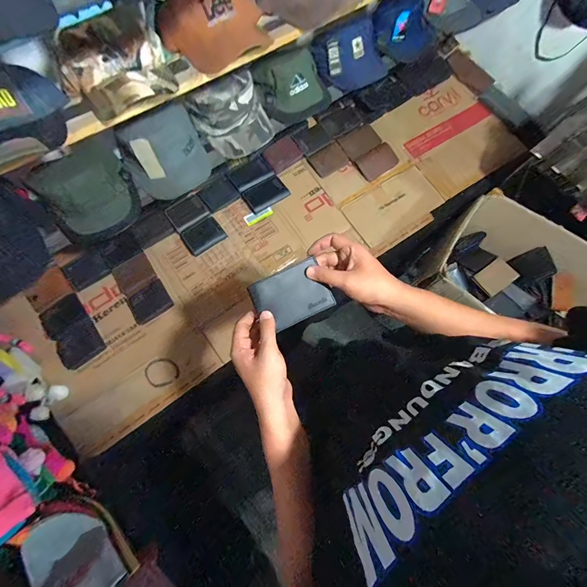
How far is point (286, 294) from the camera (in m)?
0.451
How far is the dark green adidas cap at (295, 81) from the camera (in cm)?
77.6
